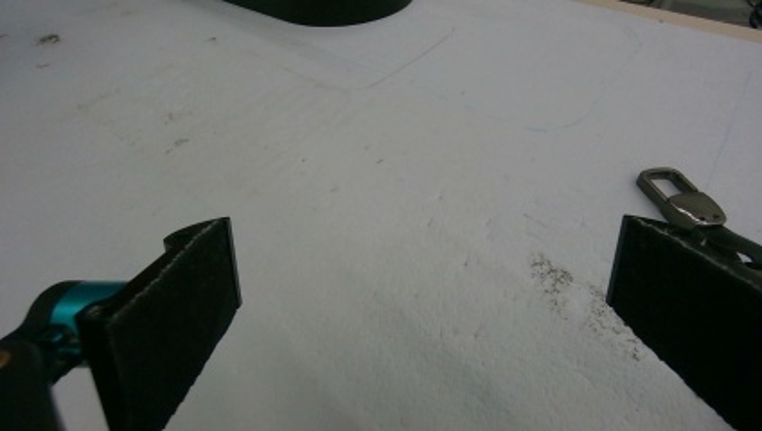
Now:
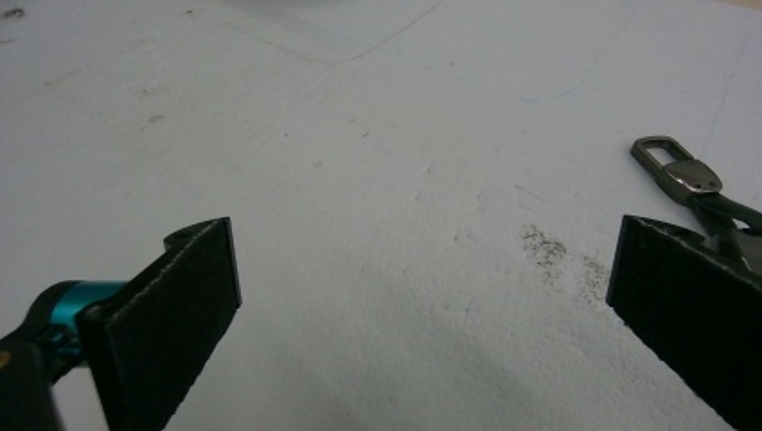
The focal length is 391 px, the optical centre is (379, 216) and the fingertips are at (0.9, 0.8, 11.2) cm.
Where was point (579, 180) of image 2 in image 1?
[586, 210]
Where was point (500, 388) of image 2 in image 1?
[508, 414]
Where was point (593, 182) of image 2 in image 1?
[600, 212]
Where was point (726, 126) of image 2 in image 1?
[731, 159]
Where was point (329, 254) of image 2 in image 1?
[344, 277]
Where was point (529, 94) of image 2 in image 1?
[537, 124]
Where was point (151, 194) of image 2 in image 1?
[176, 216]
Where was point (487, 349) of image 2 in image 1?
[496, 374]
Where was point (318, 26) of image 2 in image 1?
[335, 54]
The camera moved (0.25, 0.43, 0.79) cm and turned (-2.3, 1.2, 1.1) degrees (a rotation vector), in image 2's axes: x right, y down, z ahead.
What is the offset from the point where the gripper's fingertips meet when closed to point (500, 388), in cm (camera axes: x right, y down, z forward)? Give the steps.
In image 1: (508, 414)
Lens distortion: small
Corrected for the turn = (508, 414) rotated by (2.3, -1.2, -1.1) degrees = (500, 391)
Disparity in y = 391 - 388 = 3 px, too small to triangulate
Depth by eye ≈ 12.8 cm
Right of the camera = (x - centre x) × depth / focal length = (500 - 379) × 12.8 / 391 = 4.0 cm
Down from the camera = (y - centre y) × depth / focal length = (388 - 216) × 12.8 / 391 = 5.6 cm
From the fingertips = (right, down, depth) - fingertips = (4.0, 5.6, 12.8) - (0.9, 0.8, 11.2) = (3.1, 4.8, 1.6) cm
Between the fingers? no
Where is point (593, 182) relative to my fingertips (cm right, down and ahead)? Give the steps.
In image 1: (600, 212)
Lens distortion: small
Corrected for the turn = (600, 212) rotated by (2.3, -1.2, -1.1) degrees = (589, 192)
Disparity in y = 192 - 182 = 10 px
Pixels from centre = 192 - 216 = -24 px
Depth = (focal length × move down - pixels from centre × move ahead) / disparity = (391 × 0.43 - (-24) × 0.79) / 10 = (168.13 - (-18.96)) / 10 = 187.09 / 10 = 18.7 cm
Right of the camera = (x - centre x) × depth / focal length = (593 - 379) × 18.7 / 391 = 10.2 cm
Down from the camera = (y - centre y) × depth / focal length = (182 - 216) × 18.7 / 391 = -1.6 cm
From the fingertips = (right, down, depth) - fingertips = (10.2, -1.6, 18.7) - (0.9, 0.8, 11.2) = (9.3, -2.4, 7.5) cm
Between the fingers? no
